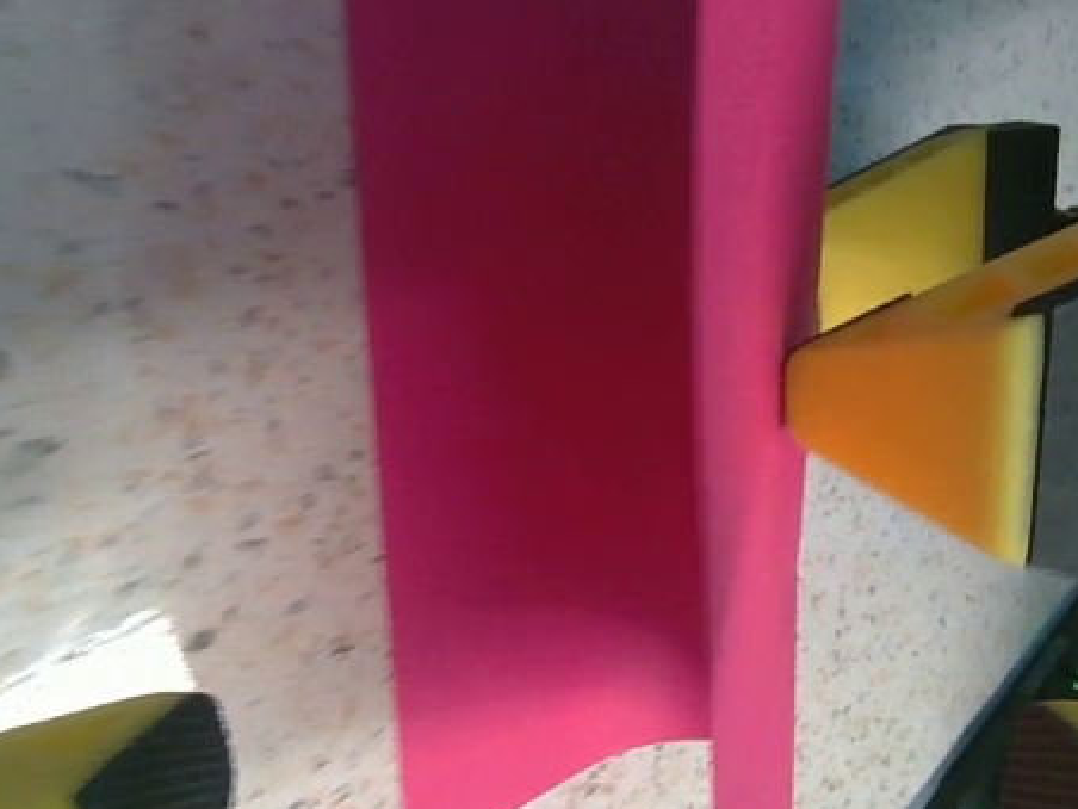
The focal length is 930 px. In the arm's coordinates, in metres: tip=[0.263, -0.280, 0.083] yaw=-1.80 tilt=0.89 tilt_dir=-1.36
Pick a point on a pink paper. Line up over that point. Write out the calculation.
Pink paper: at (595, 8)
Where the gripper would land: (266, 577)
Offset right in the picture ≈ 0.050 m
Offset up in the picture ≈ 0.090 m
Picture right, in the arm's axes = (cos(yaw), sin(yaw)) = (cos(-1.80), sin(-1.80)) = (-0.227, -0.974)
Picture up, in the arm's axes = (-sin(yaw), cos(yaw)) = (0.974, -0.227)
Move = offset right × picture right + offset up × picture up = 0.050 × (-0.227, -0.974) + 0.090 × (0.974, -0.227) = (0.076, -0.069) m
New position = tip + move = (0.263, -0.280) + (0.076, -0.069) = (0.339, -0.349) m
Length of the move = √(0.076² + (-0.069)²) = 0.103 m
Lined up before moving (within 0.02 m)? 0.103 ≥ 0.02, so no
